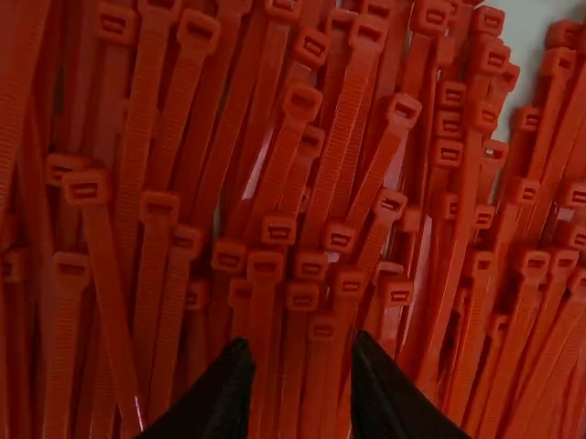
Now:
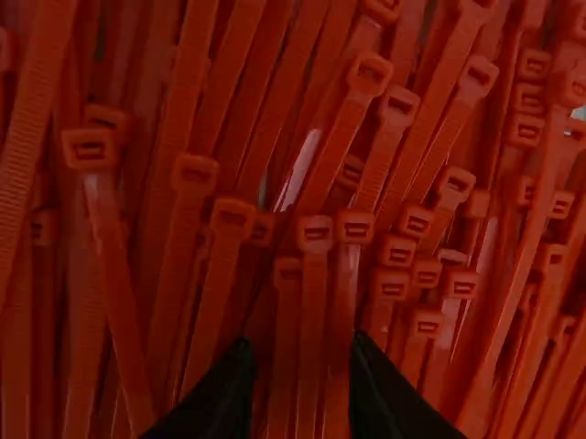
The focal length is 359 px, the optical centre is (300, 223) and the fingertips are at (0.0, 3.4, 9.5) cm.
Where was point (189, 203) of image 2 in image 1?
[155, 232]
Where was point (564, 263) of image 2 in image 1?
[493, 268]
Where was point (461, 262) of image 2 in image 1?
[398, 273]
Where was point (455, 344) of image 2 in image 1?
[401, 345]
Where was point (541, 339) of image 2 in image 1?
[478, 337]
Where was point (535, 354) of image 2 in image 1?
[473, 351]
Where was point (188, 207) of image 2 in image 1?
[154, 236]
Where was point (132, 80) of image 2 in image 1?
[89, 130]
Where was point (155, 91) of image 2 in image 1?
[111, 138]
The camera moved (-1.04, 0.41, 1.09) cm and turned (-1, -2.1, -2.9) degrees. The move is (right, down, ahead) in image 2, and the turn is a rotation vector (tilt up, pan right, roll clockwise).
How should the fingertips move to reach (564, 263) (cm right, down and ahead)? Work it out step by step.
Match in image 1: (493, 268)
Lens distortion: small
With the camera's turn undone = (493, 268) rotated by (1, 2.1, 2.9) degrees = (507, 273)
Shift in x = 507 − 564 = -57 px
Pixels from centre = 507 − 300 = 207 px
Depth = (focal length × move right − pixels from centre × move ahead) / shift = (359 × (-1.04) − 207 × 1.09) / (-57) = (-373.36 − 225.63) / (-57) = -598.99 / (-57) = 10.5 cm
Right of the camera = (x − centre x) × depth / focal length = (564 − 300) × 10.5 / 359 = 7.7 cm
Down from the camera = (y − centre y) × depth / focal length = (263 − 223) × 10.5 / 359 = 1.2 cm
From the fingertips = (right, down, depth) − fingertips = (7.7, 1.2, 10.5) − (0.0, 3.4, 9.5) = (7.7, -2.2, 1.0) cm
Is that point where the fingertips would close? no
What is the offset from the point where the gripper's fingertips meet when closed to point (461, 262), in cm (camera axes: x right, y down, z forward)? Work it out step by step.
Match in image 1: (398, 273)
Lens distortion: small
With the camera's turn undone = (398, 273) rotated by (1, 2.1, 2.9) degrees = (409, 272)
Shift in x = 409 − 461 = -52 px
Pixels from centre = 409 − 300 = 109 px
Depth = (focal length × move right − pixels from centre × move ahead) / shift = (359 × (-1.04) − 109 × 1.09) / (-52) = (-373.36 − 118.81) / (-52) = -492.17 / (-52) = 9.5 cm
Right of the camera = (x − centre x) × depth / focal length = (461 − 300) × 9.5 / 359 = 4.3 cm
Down from the camera = (y − centre y) × depth / focal length = (262 − 223) × 9.5 / 359 = 1.0 cm
From the fingertips = (right, down, depth) − fingertips = (4.3, 1.0, 9.5) − (0.0, 3.4, 9.5) = (4.3, -2.4, 0.0) cm
Is that point where the fingertips would close? no
